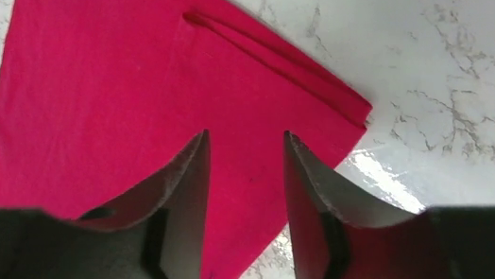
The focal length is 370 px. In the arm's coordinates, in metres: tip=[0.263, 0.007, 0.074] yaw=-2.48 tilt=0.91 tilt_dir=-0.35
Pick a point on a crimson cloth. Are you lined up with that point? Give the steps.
Crimson cloth: pixel (127, 59)
Spot straight below the gripper: (310, 116)
Error right in the image ≈ -0.148 m
Error up in the image ≈ 0.028 m
Image right, in the arm's axes = (cos(yaw), sin(yaw)) = (cos(-2.48), sin(-2.48)) = (-0.789, -0.614)
Image up, in the arm's axes = (-sin(yaw), cos(yaw)) = (0.614, -0.789)
Move = error right × image right + error up × image up = -0.148 × (-0.789, -0.614) + 0.028 × (0.614, -0.789) = (0.134, 0.069) m
New position = tip + move = (0.263, 0.007) + (0.134, 0.069) = (0.397, 0.076) m
Length of the move = √(0.134² + 0.069²) = 0.151 m
Lined up (within 0.02 m)? 0.151 ≥ 0.02, so no
